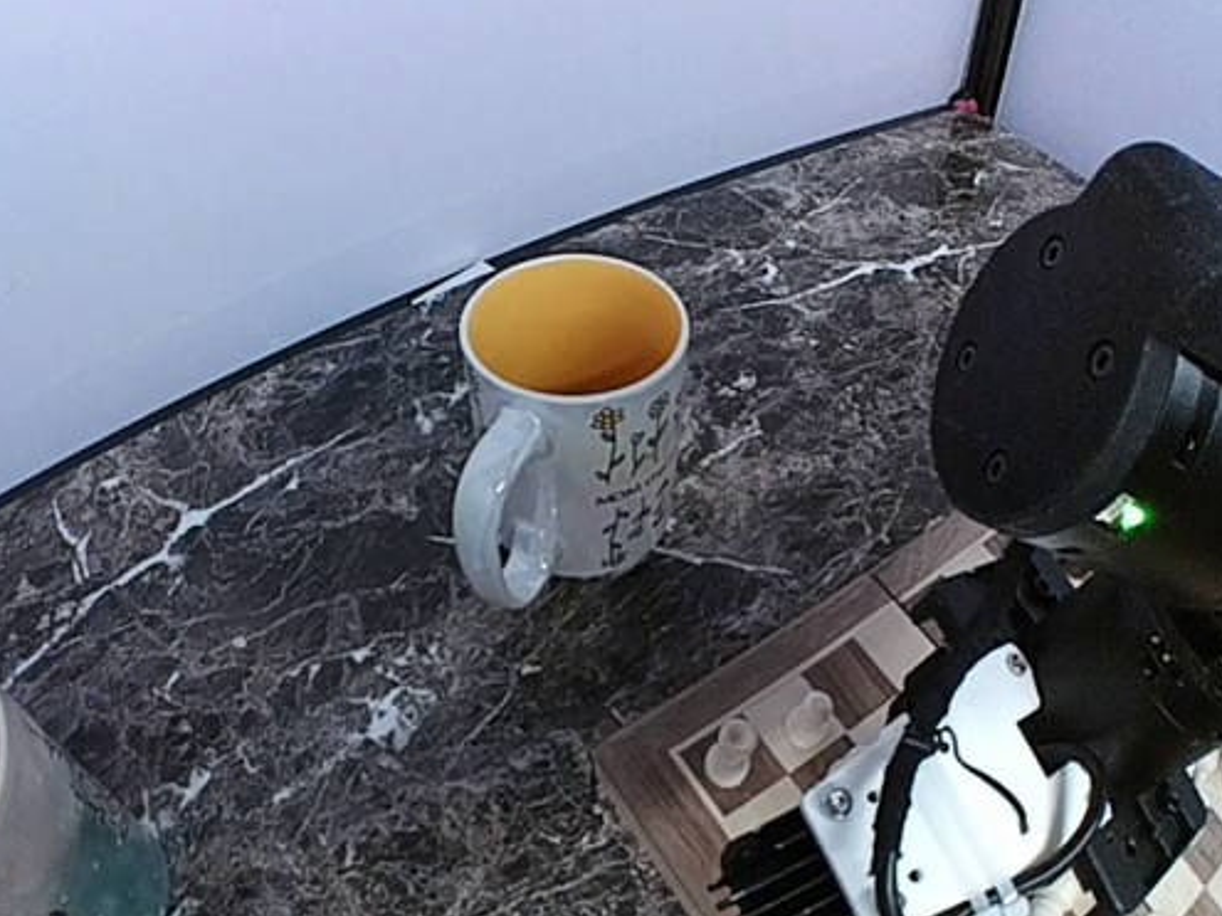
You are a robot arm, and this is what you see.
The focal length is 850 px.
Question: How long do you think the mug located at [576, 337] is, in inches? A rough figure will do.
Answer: 5 inches

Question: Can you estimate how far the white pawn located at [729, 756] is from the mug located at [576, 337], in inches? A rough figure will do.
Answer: 7 inches

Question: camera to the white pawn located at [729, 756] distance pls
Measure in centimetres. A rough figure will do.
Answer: 29 centimetres

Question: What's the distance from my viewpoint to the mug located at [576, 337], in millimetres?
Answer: 357 millimetres

